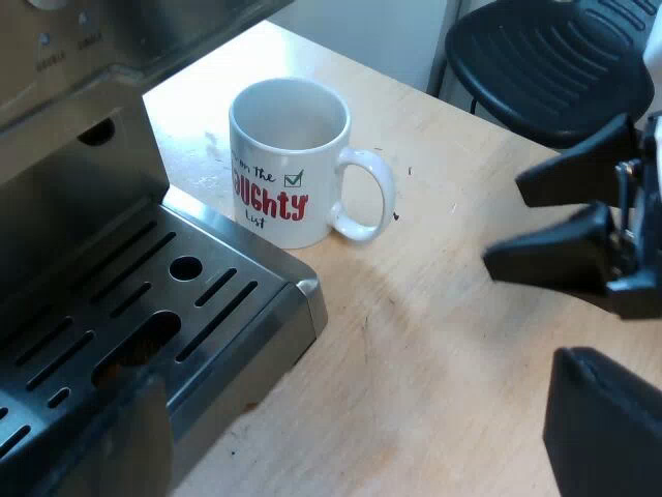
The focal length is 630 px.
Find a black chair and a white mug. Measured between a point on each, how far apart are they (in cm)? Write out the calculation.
Black chair: at (548, 62), depth ~ 103.5 cm
White mug: at (290, 154), depth ~ 38.9 cm
Gap across the image ~ 45.6 cm
Depth gap = 103.5 - 38.9 = 64.6 cm
Straight-line distance = sqrt(gap across the image**2 + depth gap**2) = sqrt(45.6**2 + 64.6**2) = 79.1 cm
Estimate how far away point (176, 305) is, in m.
0.350
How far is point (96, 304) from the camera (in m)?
0.346
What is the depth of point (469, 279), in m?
0.461
